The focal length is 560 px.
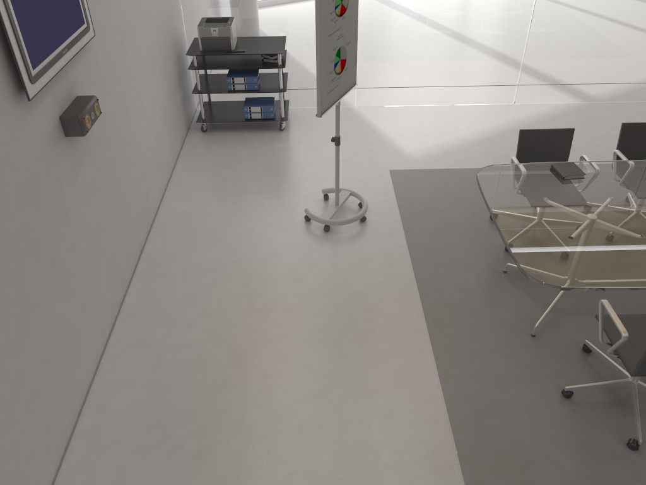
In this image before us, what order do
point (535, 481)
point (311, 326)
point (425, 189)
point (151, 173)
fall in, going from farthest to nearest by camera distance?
point (425, 189), point (151, 173), point (311, 326), point (535, 481)

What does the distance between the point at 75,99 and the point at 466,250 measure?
293 centimetres

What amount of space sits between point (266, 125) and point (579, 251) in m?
3.93

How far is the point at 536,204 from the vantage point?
3575mm

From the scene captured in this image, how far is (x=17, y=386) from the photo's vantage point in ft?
8.35

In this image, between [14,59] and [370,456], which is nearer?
[14,59]

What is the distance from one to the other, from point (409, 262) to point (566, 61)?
368cm

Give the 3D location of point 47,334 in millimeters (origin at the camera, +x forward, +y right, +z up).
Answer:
(2843, -1399, -466)

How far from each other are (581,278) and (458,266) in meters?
1.27

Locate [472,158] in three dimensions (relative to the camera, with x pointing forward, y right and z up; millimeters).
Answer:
(5564, 1490, 831)

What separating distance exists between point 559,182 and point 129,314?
3067 mm

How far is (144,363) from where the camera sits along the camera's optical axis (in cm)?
349

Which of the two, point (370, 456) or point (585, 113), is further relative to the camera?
point (585, 113)

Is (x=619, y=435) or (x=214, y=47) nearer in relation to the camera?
(x=619, y=435)

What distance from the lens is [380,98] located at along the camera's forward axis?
655 cm

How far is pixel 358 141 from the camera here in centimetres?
589

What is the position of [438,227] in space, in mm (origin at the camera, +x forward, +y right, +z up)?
(4620, 956, 122)

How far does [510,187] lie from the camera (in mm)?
3736

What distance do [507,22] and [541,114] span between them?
1.10m

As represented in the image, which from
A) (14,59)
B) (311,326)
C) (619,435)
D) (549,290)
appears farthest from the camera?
(549,290)

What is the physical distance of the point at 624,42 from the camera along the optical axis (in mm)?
6225

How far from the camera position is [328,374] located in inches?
134

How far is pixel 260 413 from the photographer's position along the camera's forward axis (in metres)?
3.18
